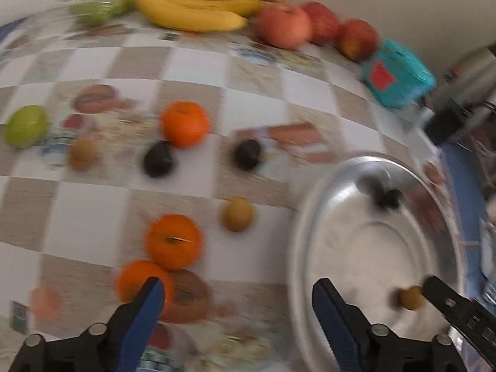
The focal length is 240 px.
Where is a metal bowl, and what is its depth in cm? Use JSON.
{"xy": [374, 251], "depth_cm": 20.8}
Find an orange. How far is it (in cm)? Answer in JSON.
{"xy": [184, 120], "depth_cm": 17.1}
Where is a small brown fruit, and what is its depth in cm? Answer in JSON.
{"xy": [237, 217], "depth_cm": 16.8}
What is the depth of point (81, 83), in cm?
19.8
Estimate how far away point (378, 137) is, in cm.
25.9
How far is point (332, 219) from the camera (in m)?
0.205
